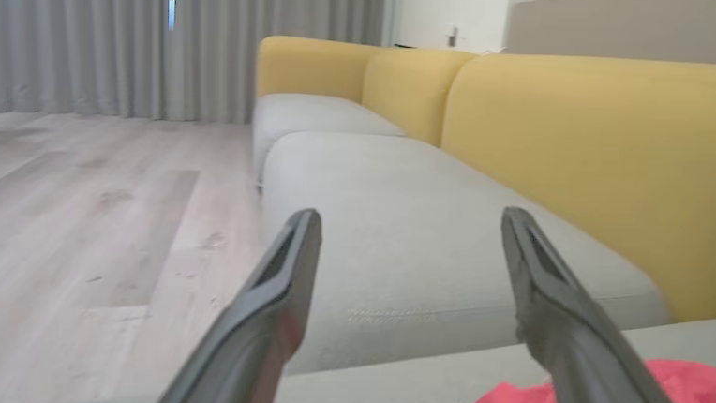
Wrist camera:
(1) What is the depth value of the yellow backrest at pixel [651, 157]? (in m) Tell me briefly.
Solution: The yellow backrest at pixel [651, 157] sits about 0.7 meters away.
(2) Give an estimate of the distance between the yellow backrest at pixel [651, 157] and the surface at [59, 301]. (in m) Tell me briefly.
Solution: Looks like 1.3 meters.
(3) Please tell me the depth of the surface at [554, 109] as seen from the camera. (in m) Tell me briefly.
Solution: The surface at [554, 109] sits about 1.0 meters away.
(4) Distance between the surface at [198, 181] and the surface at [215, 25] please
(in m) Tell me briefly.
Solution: Looks like 1.7 meters.
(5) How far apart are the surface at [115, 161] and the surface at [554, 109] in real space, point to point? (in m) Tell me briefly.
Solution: I get 2.0 meters.
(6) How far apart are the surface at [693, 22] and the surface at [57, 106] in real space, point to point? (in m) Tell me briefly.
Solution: 3.6 meters
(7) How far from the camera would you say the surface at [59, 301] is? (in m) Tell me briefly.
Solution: Approximately 1.1 meters.
